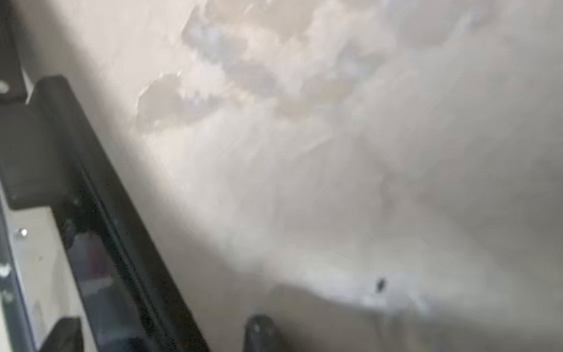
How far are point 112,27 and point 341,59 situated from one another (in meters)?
0.08

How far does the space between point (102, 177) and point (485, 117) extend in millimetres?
98

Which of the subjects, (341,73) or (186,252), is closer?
(341,73)

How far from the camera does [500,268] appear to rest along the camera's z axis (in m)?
0.08

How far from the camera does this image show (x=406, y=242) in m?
0.09

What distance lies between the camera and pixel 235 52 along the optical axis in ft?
0.35

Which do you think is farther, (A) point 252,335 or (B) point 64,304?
(B) point 64,304

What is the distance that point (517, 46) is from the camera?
7.5 cm

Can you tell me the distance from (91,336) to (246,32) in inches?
3.35

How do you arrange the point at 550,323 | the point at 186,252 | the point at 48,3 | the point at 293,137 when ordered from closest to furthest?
the point at 550,323 < the point at 293,137 < the point at 186,252 < the point at 48,3

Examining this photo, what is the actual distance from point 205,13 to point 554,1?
68mm

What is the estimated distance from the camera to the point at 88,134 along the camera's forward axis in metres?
0.14

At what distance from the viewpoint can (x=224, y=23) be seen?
0.350 ft

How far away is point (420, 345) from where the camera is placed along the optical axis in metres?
0.09

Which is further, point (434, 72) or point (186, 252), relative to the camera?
point (186, 252)

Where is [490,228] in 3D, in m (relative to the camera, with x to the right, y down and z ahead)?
(0.029, 0.006, 0.081)

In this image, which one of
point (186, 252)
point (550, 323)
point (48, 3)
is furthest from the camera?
point (48, 3)

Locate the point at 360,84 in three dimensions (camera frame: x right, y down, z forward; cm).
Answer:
(1.4, -1.6, 8.9)

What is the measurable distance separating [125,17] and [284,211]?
7.3cm

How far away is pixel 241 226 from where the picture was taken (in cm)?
11.0

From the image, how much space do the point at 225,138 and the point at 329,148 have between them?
0.087 feet

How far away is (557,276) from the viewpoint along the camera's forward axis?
0.253 feet

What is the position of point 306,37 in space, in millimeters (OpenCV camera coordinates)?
(5, -26, 94)
